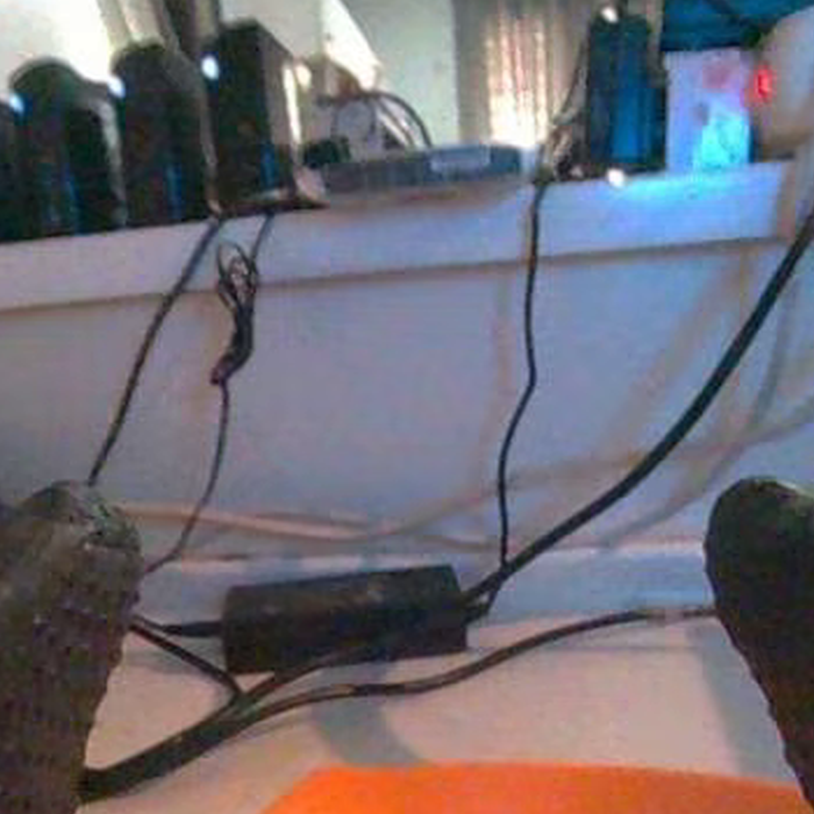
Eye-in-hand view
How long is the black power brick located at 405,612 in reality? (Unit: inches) 5.2 in.
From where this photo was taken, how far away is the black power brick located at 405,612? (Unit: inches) 19.9 in.
